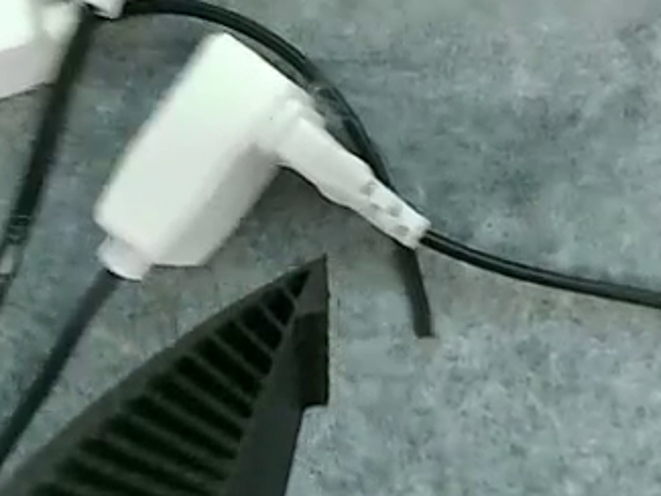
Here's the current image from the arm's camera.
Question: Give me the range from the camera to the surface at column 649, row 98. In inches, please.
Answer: I'd estimate 7.4 in.

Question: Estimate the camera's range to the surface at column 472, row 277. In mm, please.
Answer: 198 mm or so.

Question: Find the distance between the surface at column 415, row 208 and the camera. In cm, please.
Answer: It's about 20.2 cm away.

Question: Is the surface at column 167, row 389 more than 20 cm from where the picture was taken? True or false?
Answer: false

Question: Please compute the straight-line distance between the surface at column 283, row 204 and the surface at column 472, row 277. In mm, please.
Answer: Roughly 47 mm.

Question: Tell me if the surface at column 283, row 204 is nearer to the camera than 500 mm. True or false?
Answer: true

